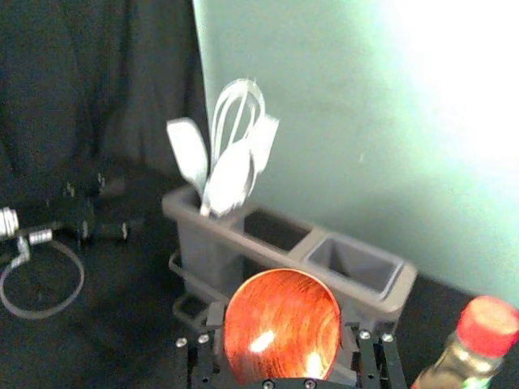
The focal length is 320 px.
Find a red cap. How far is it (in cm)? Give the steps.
Pixel: (487, 330)
Opposite edges: (476, 353), (502, 301)
Size in the image = √((502 − 476)² + (353 − 301)²) = 58 px
True size ≈ 3.9 cm
Depth = focal length × true size ÷ size in the image = 320 × 3.9 ÷ 58 = 21.5 cm
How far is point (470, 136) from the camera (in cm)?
62.2
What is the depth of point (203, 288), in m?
0.340
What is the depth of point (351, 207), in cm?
83.7
